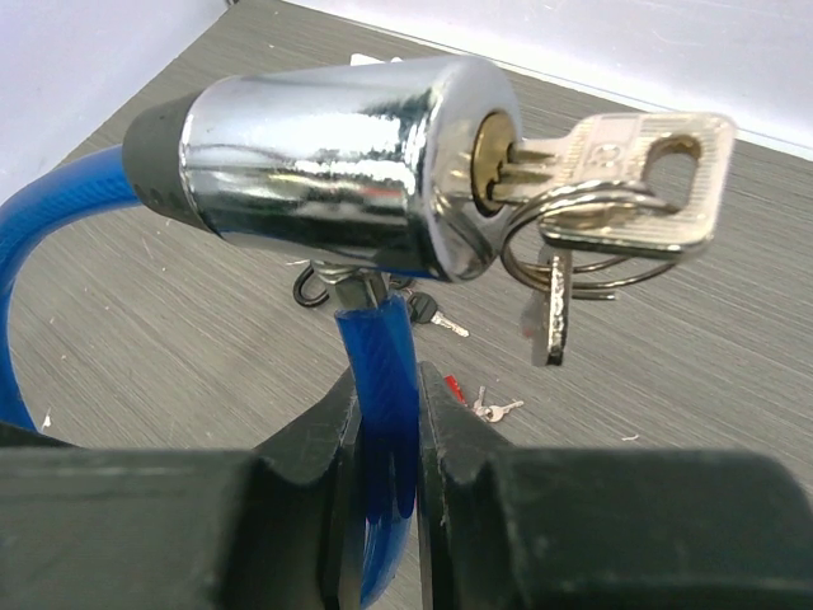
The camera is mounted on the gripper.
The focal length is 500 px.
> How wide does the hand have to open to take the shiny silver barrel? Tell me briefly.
It's about 0.028 meters across.
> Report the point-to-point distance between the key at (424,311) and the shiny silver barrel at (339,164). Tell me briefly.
Best guess: 0.380 meters.
